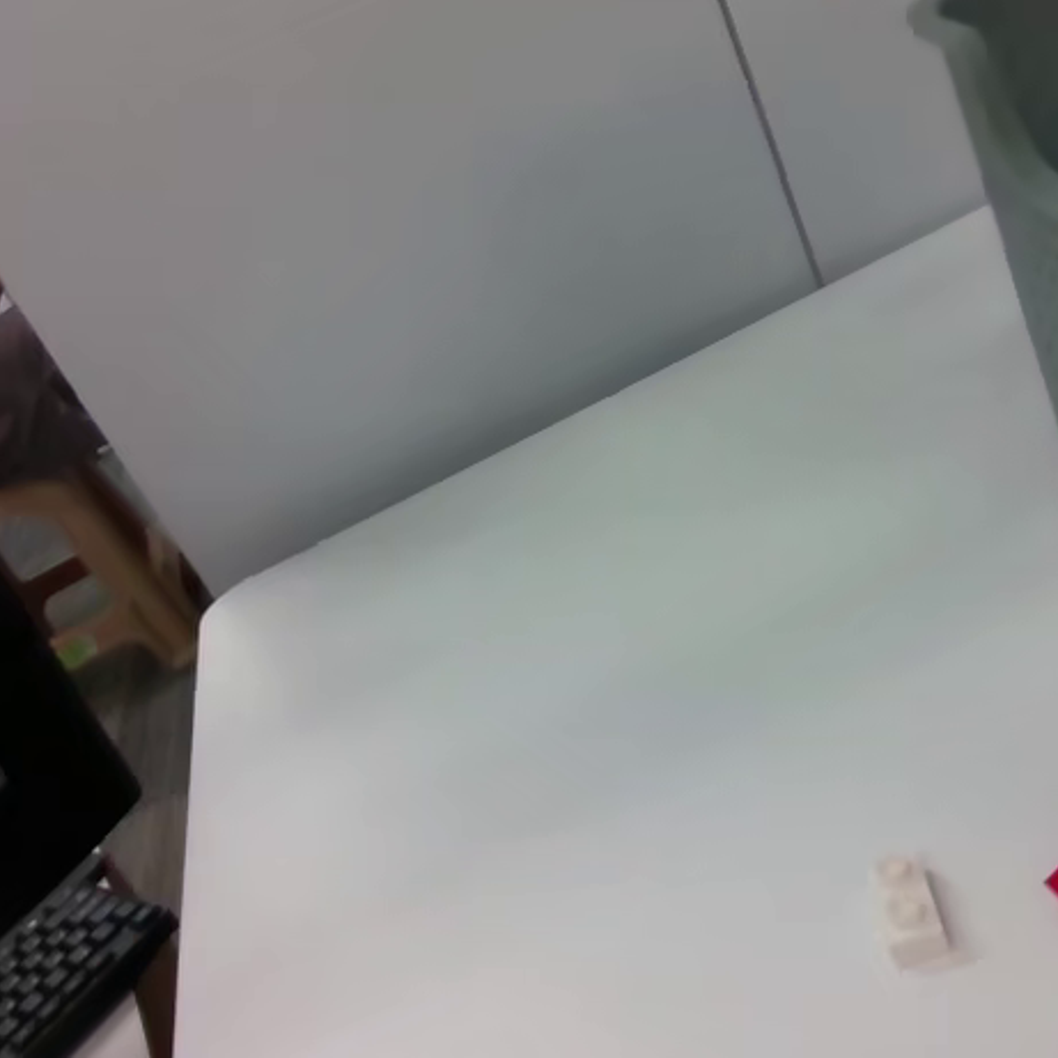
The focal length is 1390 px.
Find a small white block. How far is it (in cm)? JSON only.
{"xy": [912, 932], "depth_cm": 37.9}
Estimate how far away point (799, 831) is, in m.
0.429
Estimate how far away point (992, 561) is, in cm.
50.2
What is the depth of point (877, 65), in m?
0.723
